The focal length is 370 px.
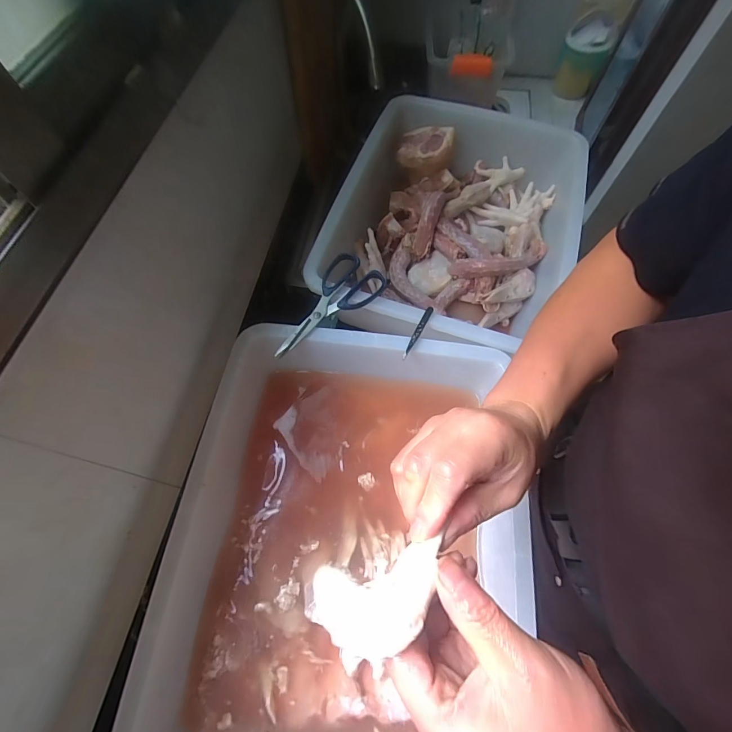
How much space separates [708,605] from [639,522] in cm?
4.3

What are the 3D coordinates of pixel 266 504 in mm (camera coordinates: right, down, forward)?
(-131, 183, 490)

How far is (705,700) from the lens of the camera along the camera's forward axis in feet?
0.609

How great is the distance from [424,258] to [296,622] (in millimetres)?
580

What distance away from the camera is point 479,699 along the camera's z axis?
17.0 cm

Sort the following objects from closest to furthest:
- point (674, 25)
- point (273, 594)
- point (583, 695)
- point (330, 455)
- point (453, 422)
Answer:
point (583, 695)
point (453, 422)
point (273, 594)
point (330, 455)
point (674, 25)

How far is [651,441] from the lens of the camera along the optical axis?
21.2 centimetres

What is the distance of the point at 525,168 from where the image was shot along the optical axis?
69.1cm

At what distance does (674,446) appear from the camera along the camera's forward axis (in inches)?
8.01

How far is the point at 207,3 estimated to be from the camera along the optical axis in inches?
16.79

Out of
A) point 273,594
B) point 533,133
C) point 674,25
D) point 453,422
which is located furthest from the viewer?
point 674,25

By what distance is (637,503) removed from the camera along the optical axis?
8.54 inches

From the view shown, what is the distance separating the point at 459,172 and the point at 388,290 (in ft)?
0.940

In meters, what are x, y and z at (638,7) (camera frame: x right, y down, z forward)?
(0.756, -0.995, 1.035)

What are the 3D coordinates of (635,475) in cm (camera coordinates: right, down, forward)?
(15.8, 6.4, 21.8)

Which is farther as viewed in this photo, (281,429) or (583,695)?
(281,429)

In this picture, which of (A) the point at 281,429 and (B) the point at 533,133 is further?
(B) the point at 533,133

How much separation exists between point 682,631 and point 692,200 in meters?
0.258

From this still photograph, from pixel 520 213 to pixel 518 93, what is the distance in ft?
4.417

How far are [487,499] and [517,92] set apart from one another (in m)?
1.922

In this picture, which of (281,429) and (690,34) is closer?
(281,429)

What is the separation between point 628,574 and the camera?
0.221 metres

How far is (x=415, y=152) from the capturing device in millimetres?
699
